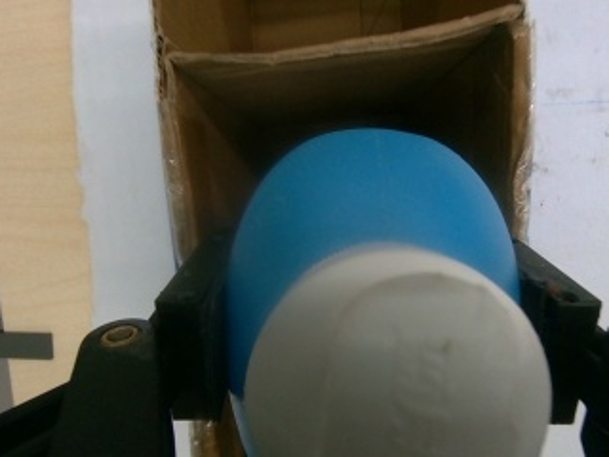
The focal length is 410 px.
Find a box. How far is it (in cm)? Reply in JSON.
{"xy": [284, 71], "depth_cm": 12.0}
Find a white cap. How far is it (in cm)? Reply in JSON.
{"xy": [398, 370], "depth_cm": 5.5}
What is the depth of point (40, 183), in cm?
28.9
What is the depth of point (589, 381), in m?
0.071
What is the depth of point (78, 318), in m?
0.296
